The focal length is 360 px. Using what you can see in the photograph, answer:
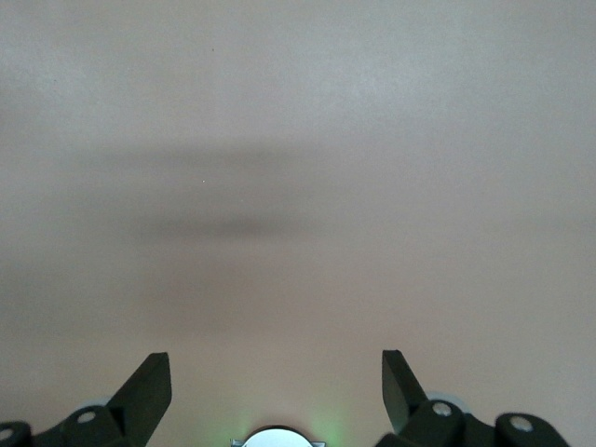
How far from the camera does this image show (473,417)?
106 mm

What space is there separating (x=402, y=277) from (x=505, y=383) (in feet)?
0.98

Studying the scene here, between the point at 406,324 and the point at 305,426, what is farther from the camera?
the point at 305,426

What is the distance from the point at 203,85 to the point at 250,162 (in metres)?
0.13

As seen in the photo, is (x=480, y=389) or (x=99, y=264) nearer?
(x=99, y=264)

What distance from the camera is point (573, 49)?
0.49 m

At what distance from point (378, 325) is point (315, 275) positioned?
5.80 inches

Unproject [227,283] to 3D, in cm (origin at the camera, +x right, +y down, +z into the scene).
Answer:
(-12.3, 9.9, 61.0)

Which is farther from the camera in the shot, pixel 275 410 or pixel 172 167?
pixel 275 410

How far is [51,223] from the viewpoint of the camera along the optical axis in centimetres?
58.4

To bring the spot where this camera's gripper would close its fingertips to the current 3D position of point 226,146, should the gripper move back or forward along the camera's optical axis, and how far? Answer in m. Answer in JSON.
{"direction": "forward", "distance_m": 0.375}

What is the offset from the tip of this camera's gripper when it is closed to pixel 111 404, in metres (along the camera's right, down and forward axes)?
(-0.051, -0.001, -0.048)

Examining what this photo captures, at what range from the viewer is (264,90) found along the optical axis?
0.51m

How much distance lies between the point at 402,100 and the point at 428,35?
0.09m

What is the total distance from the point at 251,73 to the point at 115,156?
0.804ft

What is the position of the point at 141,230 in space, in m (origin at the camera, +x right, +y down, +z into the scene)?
(-0.259, 0.009, 0.584)

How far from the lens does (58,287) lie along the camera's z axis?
0.62 metres

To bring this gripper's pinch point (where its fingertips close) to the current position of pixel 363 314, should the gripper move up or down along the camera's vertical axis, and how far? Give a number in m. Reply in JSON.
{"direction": "down", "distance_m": 0.095}

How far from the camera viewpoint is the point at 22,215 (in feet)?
1.91

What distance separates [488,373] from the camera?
0.66 meters

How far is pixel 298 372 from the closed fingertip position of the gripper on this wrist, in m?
0.54

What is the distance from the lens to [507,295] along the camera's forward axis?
0.60m

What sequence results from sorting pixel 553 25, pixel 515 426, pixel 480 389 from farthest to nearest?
1. pixel 480 389
2. pixel 553 25
3. pixel 515 426

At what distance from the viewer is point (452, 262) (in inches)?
23.15

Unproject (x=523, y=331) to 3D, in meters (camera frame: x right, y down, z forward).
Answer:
(0.392, 0.188, 0.626)

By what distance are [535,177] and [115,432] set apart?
24.25 inches

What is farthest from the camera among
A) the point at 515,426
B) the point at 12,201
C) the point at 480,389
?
the point at 480,389
